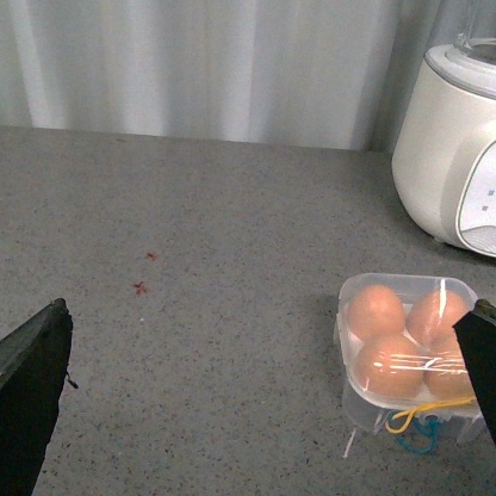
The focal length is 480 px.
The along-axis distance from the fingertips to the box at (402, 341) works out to 0.147 m.
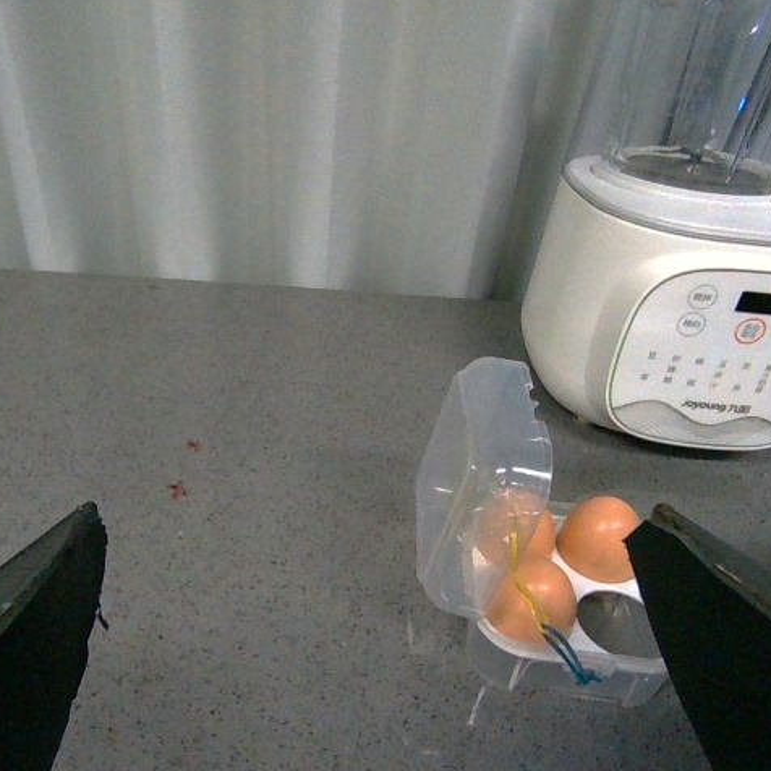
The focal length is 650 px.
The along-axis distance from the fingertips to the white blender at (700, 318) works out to 0.296 m.
